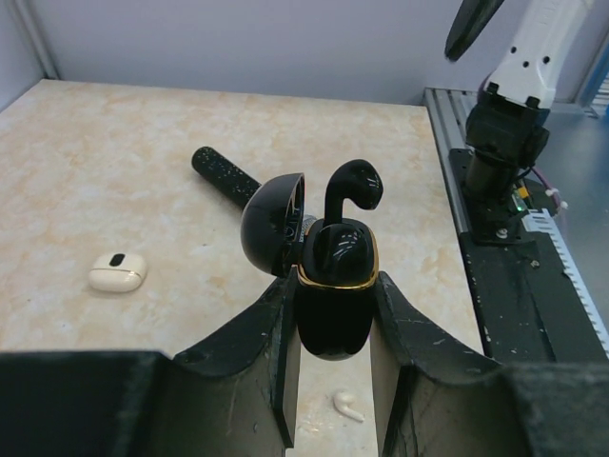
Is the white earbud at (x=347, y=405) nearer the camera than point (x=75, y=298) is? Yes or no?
yes

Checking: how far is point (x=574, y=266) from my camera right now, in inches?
roughly 18.1 in

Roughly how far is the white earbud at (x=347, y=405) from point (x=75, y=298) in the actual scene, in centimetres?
roughly 29.5 cm

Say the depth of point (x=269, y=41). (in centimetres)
roughly 75.2 cm

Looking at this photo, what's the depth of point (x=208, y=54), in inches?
roughly 30.8 in

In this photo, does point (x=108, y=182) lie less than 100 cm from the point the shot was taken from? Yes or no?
yes

